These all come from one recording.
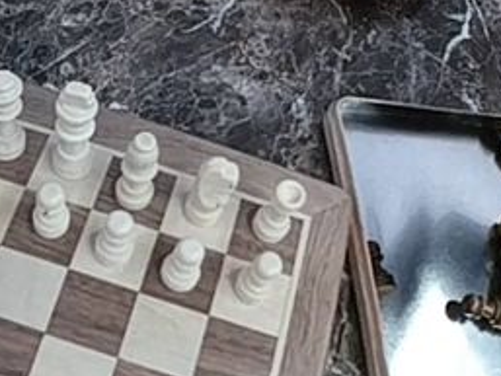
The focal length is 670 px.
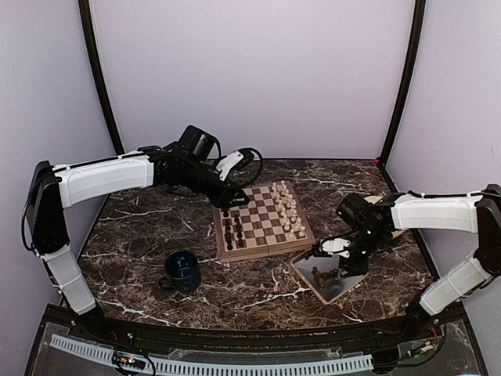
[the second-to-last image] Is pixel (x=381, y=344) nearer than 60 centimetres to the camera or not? yes
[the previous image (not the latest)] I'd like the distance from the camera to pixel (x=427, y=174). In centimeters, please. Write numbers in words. thirty-eight centimetres
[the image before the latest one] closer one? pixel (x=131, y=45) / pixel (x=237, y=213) pixel (x=237, y=213)
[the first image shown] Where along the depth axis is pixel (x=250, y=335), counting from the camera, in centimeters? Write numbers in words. twenty-seven centimetres
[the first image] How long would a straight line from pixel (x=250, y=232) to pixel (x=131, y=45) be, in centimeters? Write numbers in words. fourteen centimetres
